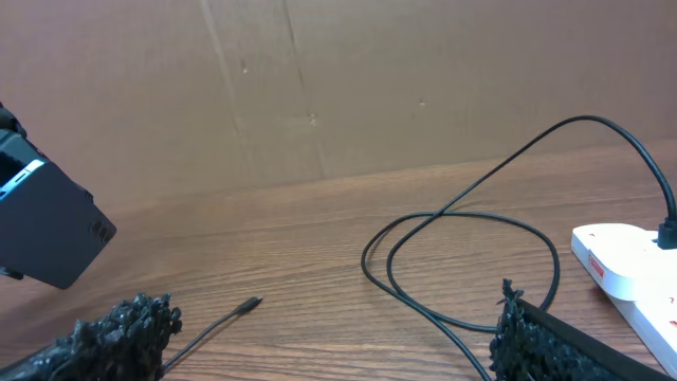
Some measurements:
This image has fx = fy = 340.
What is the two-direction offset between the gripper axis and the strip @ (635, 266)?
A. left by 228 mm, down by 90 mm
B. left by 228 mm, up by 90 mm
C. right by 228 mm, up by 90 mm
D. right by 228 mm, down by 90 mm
D. right by 228 mm, down by 90 mm
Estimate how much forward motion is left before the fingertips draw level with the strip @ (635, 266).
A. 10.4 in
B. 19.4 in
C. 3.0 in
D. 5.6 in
D. 5.6 in
